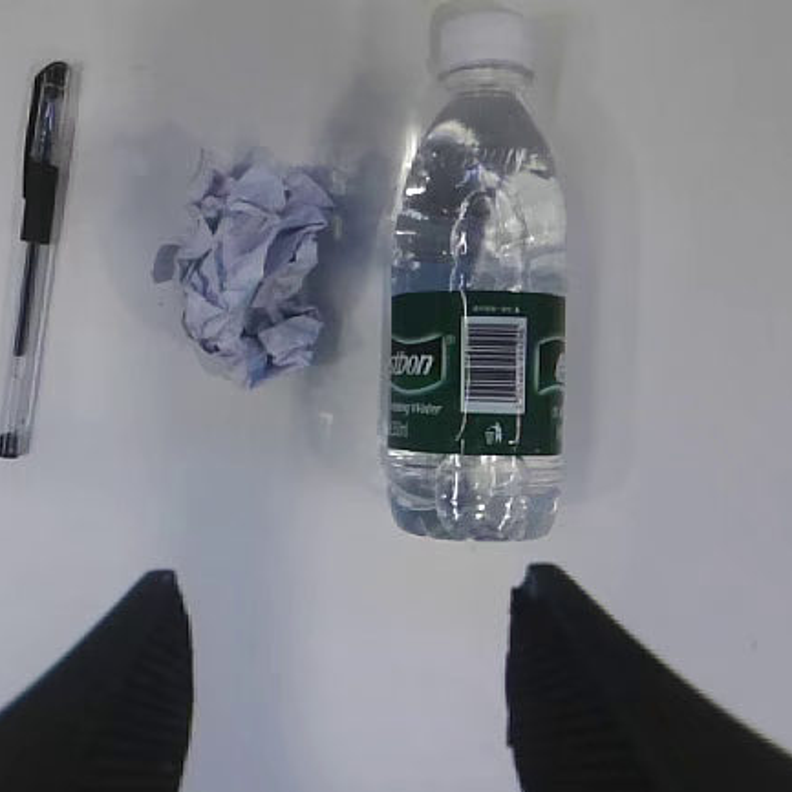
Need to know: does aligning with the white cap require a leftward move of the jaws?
nope
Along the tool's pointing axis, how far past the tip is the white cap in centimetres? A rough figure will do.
22 centimetres
